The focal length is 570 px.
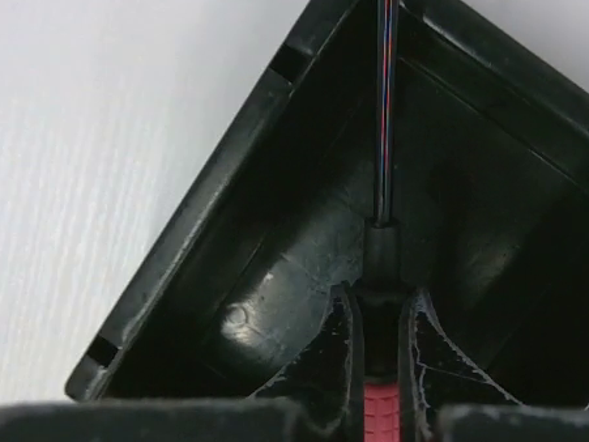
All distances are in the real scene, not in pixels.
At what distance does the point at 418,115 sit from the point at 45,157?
0.492ft

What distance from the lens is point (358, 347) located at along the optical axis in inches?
3.91

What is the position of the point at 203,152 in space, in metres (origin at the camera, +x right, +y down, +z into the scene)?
(-0.034, -0.027, 0.230)

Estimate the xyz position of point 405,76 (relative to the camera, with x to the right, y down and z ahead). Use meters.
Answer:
(0.042, -0.054, 0.210)

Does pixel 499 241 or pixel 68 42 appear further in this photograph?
pixel 68 42

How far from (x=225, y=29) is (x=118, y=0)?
4.3 cm

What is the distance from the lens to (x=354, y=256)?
220 millimetres

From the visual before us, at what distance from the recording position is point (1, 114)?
0.813 feet

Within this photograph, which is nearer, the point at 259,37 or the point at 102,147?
the point at 259,37

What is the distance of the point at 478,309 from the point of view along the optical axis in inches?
8.15

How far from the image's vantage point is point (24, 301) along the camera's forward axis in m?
0.256

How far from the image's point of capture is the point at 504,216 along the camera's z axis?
20.3 cm

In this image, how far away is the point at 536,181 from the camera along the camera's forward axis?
200 mm

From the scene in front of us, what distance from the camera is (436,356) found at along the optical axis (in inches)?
3.64

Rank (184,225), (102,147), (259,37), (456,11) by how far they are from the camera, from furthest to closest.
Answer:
(102,147), (259,37), (184,225), (456,11)

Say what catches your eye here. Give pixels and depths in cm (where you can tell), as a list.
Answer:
- thin dark shaft [387, 76]
- bin [233, 194]: 16.1 cm

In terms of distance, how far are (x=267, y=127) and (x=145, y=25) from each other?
103 millimetres

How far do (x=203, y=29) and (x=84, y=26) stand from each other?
0.047 meters
